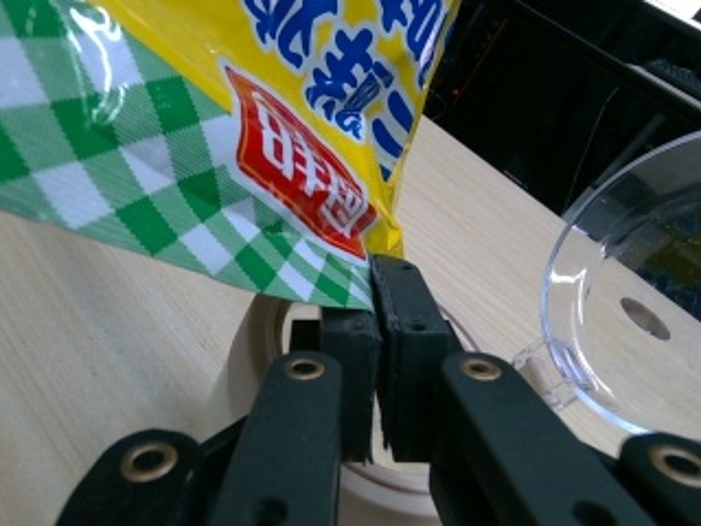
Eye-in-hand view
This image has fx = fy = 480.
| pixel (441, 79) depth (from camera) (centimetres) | 192.0 |
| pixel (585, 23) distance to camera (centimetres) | 143.8 |
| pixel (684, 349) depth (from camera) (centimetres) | 13.1 |
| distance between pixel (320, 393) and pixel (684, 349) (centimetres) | 11.3 |
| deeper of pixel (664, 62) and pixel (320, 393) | pixel (664, 62) |
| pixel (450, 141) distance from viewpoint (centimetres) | 57.2 |
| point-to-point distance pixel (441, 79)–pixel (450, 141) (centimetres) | 149.0 |
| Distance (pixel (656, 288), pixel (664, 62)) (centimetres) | 154.1 |
